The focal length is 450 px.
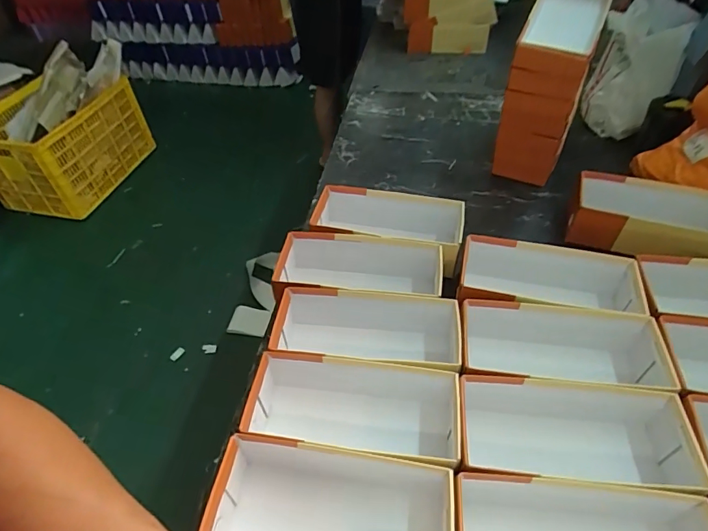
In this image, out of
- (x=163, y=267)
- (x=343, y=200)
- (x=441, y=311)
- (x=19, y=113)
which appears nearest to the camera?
(x=441, y=311)

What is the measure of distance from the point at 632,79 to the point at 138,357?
1.825 m

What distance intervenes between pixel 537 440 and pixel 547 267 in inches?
11.89

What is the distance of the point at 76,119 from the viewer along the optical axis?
225.8cm

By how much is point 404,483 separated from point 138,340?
150.4cm

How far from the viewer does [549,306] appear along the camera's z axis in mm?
692

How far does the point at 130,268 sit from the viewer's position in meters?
2.055

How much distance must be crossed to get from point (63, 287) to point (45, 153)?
665 millimetres

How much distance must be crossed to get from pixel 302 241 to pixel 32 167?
2070mm

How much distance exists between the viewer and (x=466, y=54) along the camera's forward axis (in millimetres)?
1858

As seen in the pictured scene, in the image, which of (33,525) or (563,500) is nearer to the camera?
(33,525)

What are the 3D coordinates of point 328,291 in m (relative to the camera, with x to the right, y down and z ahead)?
(-0.042, 0.042, 0.728)

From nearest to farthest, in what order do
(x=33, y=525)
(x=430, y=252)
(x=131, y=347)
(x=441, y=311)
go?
(x=33, y=525) → (x=441, y=311) → (x=430, y=252) → (x=131, y=347)

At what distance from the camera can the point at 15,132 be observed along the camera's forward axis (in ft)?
7.472

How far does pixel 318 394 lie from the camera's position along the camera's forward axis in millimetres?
703

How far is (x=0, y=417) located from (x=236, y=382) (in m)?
1.344

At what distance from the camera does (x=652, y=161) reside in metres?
0.994

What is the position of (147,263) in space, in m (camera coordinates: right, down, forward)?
(-0.951, -0.010, 2.060)

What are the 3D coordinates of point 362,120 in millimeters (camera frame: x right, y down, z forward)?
(26, -437, 1349)

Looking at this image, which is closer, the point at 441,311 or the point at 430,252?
the point at 441,311

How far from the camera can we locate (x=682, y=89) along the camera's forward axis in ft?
3.504

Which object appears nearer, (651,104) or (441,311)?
(441,311)

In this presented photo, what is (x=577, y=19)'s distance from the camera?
999 mm
